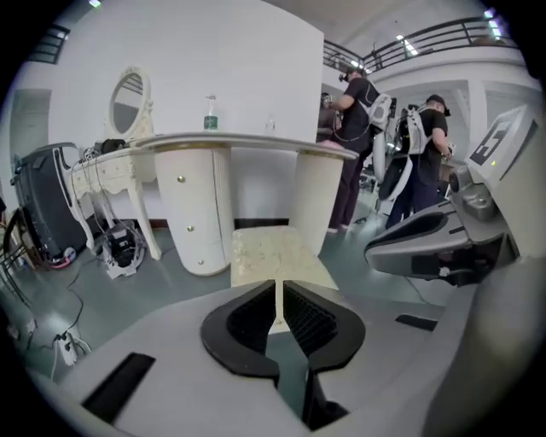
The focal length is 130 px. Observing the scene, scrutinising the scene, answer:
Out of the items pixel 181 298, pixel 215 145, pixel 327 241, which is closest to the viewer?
pixel 215 145

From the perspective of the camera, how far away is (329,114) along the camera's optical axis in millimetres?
1242

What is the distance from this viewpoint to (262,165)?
0.990m

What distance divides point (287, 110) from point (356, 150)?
679mm

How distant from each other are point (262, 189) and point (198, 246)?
69.5cm

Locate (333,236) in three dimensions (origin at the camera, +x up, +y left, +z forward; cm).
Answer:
(-19.5, -55.8, 120.1)

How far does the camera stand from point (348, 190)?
3.716 feet

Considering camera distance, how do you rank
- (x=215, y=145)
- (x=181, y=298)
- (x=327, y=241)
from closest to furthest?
1. (x=215, y=145)
2. (x=181, y=298)
3. (x=327, y=241)

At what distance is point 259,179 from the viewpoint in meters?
1.045

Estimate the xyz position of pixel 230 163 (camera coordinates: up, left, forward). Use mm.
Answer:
(279, 237, 623)

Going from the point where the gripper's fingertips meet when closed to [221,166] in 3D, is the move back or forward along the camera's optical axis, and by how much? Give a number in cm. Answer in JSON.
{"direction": "forward", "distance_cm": 42.2}

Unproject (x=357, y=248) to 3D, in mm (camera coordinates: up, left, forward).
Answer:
(-288, -738, 1041)

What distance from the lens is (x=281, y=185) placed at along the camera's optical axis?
1109 millimetres

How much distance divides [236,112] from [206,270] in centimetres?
110.3

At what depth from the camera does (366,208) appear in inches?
83.65

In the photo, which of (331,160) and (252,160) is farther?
(252,160)

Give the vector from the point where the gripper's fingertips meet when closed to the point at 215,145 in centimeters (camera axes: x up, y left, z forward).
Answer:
(34.9, 25.9, 35.5)

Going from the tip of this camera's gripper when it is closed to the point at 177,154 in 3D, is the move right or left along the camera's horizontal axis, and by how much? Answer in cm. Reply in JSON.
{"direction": "left", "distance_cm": 38.1}

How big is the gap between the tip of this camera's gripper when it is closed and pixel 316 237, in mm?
767

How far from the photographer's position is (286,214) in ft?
4.179

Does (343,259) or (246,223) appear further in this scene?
(246,223)

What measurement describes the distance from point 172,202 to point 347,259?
46.04 inches

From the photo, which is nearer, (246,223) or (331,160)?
(331,160)

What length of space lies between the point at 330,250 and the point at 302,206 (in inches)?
20.48

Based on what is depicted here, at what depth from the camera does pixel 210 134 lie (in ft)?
1.225

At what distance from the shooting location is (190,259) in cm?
61.8

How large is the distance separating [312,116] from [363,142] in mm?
503
